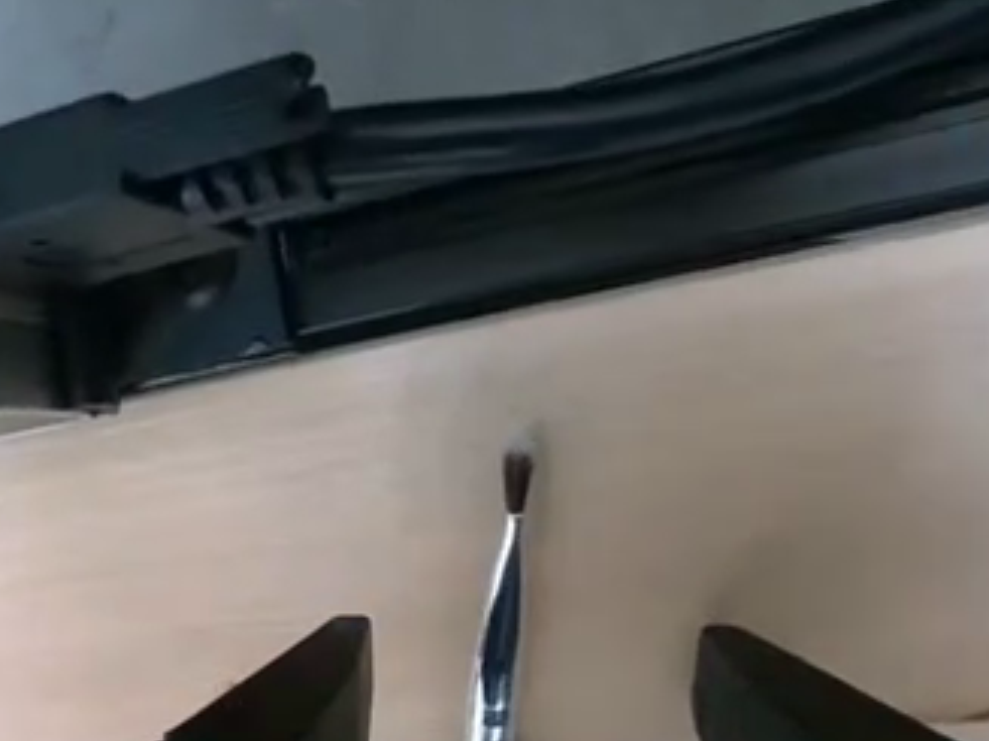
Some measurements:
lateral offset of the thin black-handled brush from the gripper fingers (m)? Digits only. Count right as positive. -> -0.006
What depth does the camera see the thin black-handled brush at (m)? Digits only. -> 0.116
